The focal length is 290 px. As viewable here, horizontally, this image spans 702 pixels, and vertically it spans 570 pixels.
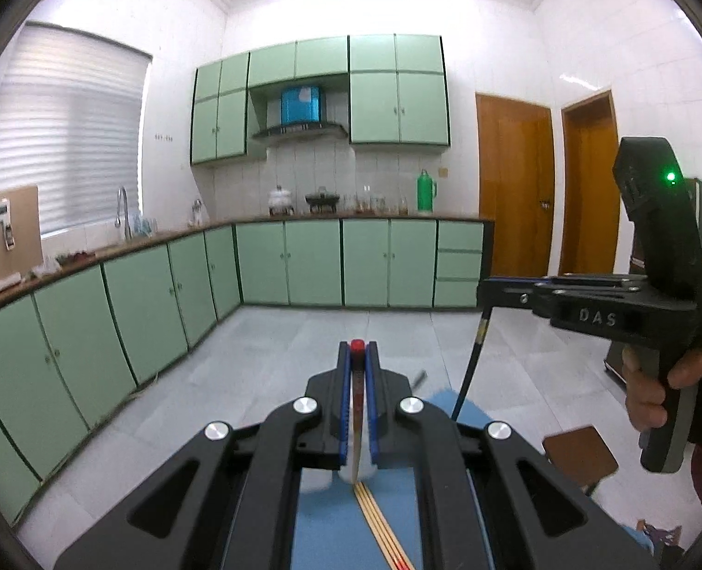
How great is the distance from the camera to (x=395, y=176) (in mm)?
2516

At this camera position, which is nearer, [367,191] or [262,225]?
[262,225]

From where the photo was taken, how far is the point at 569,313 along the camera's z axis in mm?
96

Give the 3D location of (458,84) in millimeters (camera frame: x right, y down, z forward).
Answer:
(1038, -1966, 2129)

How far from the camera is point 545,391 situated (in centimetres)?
119.2

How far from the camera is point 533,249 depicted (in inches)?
99.52

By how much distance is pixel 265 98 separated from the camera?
90.20 inches

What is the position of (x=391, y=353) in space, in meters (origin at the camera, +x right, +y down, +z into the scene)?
(0.251, 0.426, 1.725)

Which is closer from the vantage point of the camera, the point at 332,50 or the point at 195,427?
the point at 195,427

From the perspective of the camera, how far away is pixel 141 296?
1248mm

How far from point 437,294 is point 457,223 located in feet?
1.950

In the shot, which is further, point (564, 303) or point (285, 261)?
point (285, 261)

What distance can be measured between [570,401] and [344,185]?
250.1 centimetres

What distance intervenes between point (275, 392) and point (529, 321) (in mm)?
1992

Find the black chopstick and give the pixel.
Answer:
[469, 372]

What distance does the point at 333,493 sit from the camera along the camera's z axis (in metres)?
0.357

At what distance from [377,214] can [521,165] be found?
1.637m

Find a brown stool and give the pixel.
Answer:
[580,455]

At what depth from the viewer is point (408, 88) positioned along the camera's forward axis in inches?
72.57
